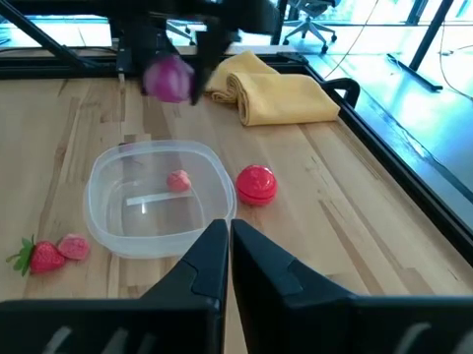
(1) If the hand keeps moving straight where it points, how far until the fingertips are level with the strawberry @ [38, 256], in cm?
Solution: 18.8 centimeters ahead.
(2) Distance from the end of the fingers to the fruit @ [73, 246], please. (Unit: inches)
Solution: About 11.6 inches from the fruit @ [73, 246].
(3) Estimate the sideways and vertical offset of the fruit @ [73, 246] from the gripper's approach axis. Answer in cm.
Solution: Move 15.3 centimeters left and 14.0 centimeters down.
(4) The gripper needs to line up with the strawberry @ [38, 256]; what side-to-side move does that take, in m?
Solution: Approximately 0.181 meters left.
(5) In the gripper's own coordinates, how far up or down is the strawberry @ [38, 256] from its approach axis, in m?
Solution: It's 0.138 meters down.
